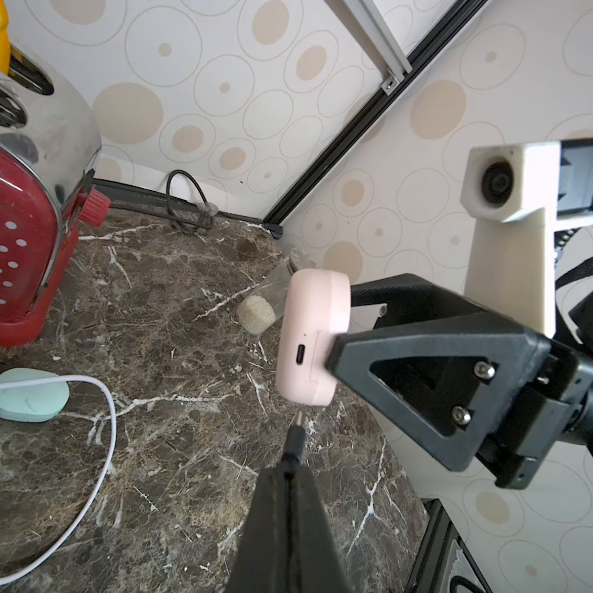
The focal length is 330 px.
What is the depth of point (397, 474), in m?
0.657
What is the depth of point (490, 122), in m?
0.626
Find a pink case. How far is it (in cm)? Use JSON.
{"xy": [318, 289], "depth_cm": 13.9}
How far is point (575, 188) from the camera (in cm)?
15.0
